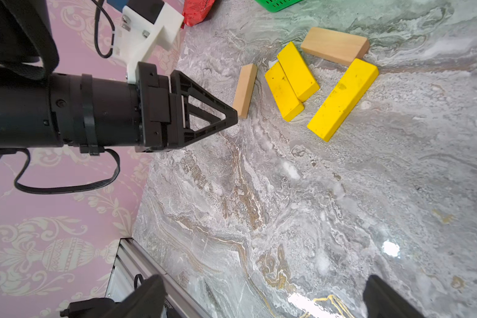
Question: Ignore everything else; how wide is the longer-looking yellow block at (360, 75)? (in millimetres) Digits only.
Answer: 31

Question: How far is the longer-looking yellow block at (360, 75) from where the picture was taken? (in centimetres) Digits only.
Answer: 23.1

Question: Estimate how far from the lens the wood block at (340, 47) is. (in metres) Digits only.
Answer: 0.255

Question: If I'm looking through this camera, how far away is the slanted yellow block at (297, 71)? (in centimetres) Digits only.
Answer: 29.1

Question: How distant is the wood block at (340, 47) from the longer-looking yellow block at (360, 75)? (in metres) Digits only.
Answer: 0.051

